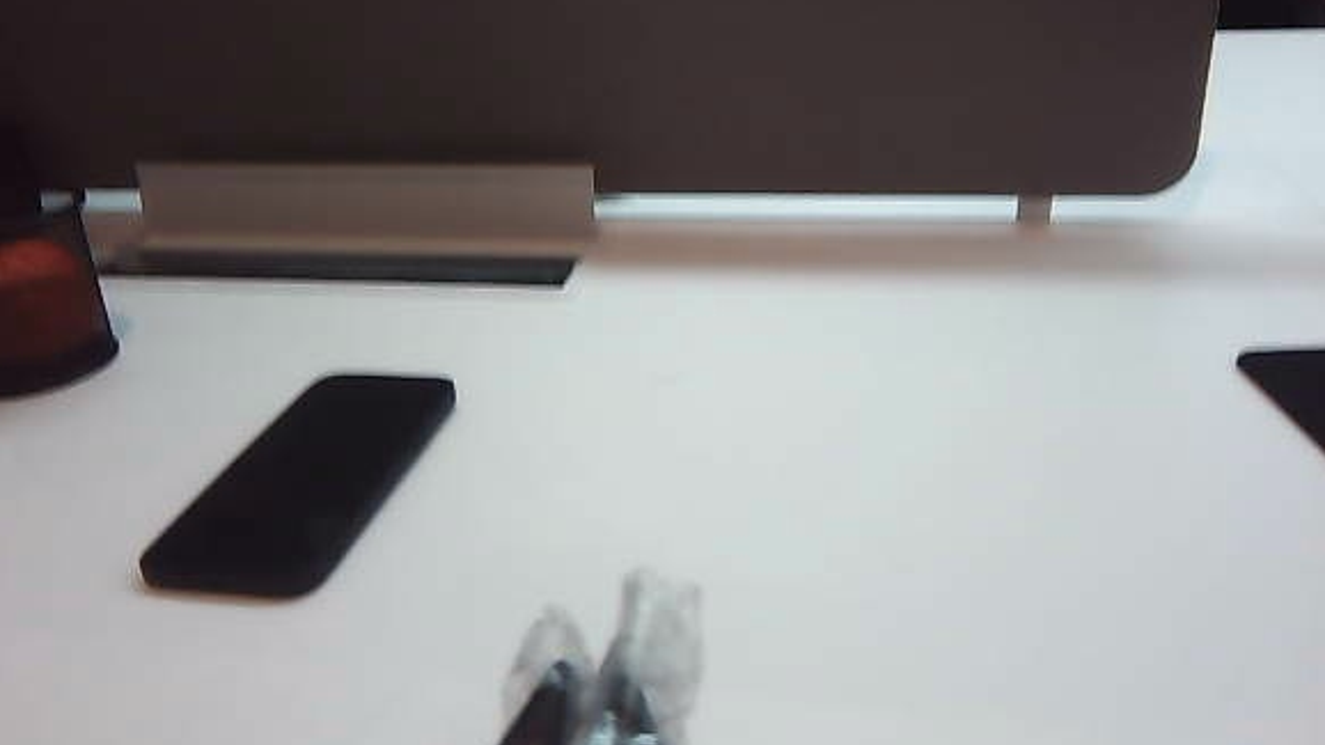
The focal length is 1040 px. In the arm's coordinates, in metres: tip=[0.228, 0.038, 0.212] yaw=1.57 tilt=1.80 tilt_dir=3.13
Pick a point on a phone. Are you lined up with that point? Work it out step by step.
Phone: at (301, 480)
Going straight down, the gripper lands: below the image
Gap right in the image ~ -0.189 m
Gap up in the image ~ 0.351 m
Image right, in the arm's axes = (cos(yaw), sin(yaw)) = (cos(1.57), sin(1.57)) = (0.001, 1.000)
Image up, in the arm's axes = (-sin(yaw), cos(yaw)) = (-1.000, 0.001)
Move = gap right * image right + gap up * image up = -0.189 * (0.001, 1.000) + 0.351 * (-1.000, 0.001) = (-0.351, -0.189) m
Goal = tip + move = (0.228, 0.038) + (-0.351, -0.189) = (-0.123, -0.151) m
Distance to move = sqrt((-0.351)**2 + (-0.189)**2) = 0.399 m
Lined up (within 0.02 m)? 0.399 >= 0.02, so no
